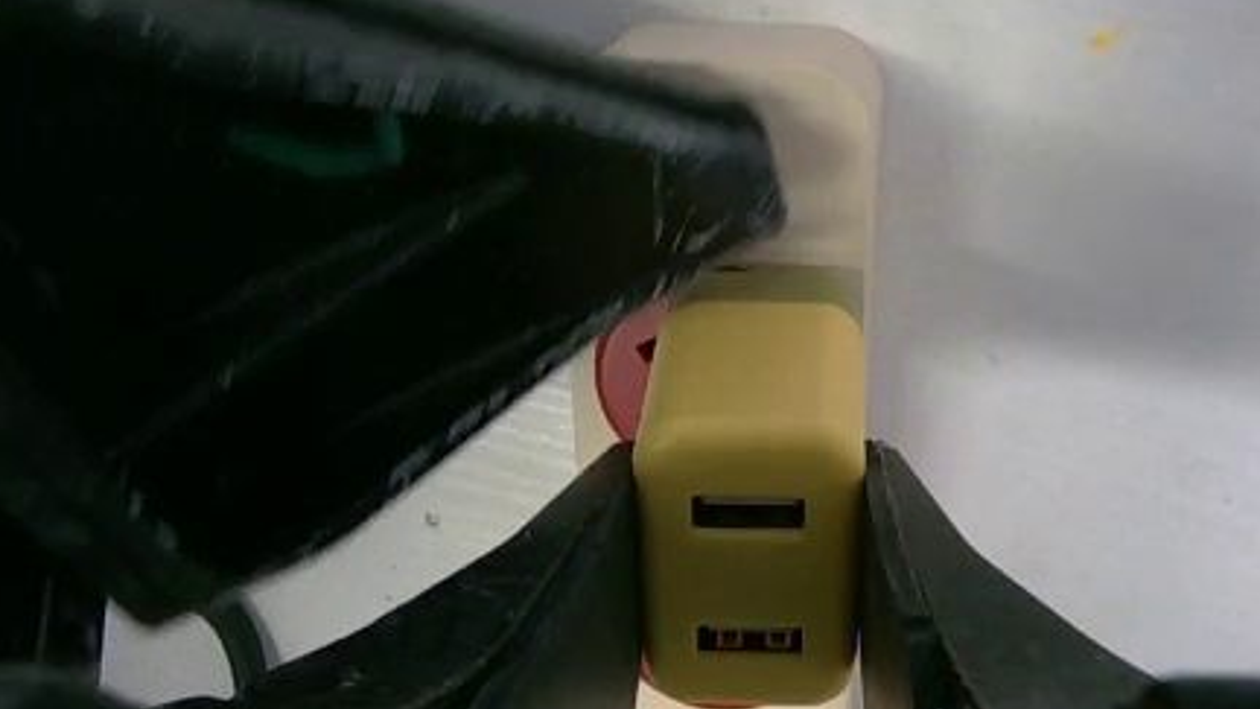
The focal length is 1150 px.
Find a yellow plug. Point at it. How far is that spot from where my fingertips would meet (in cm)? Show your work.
Where the fingertips would meet: at (752, 472), depth ≈ 14.9 cm
Yellow plug: at (753, 424), depth ≈ 13.1 cm
Forward = object depth - fingertip depth = 13.1 - 14.9 = -1.8 cm
Right of the fingertips ≈ 0.1 cm
Down from the fingertips ≈ -0.8 cm
Distance = √(forward² + right² + down²) = √((-1.8)² + 0.1² + (-0.8)²) = 2.0 cm
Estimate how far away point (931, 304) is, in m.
0.185
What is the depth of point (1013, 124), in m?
0.172
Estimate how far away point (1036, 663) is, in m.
0.079
